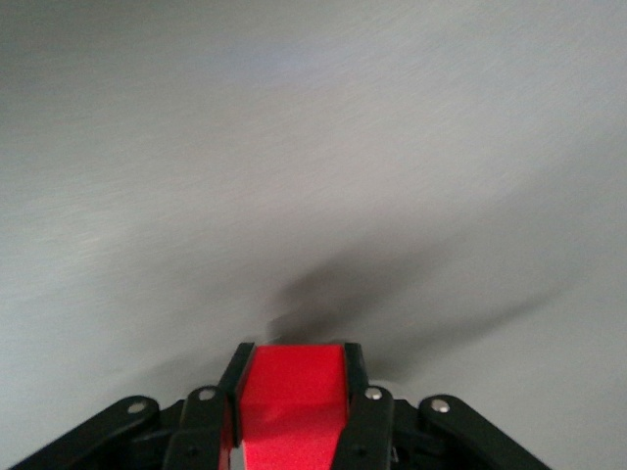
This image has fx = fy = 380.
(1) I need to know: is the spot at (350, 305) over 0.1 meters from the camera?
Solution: Yes
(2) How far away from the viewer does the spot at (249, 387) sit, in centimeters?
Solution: About 12.4 centimeters.
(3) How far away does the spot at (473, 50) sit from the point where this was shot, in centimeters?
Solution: Estimated at 14.4 centimeters.
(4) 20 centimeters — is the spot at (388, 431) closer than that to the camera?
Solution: Yes
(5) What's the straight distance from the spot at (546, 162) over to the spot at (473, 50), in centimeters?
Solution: It comes to 5.4 centimeters.
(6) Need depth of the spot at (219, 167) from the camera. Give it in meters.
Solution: It's roughly 0.152 meters from the lens.
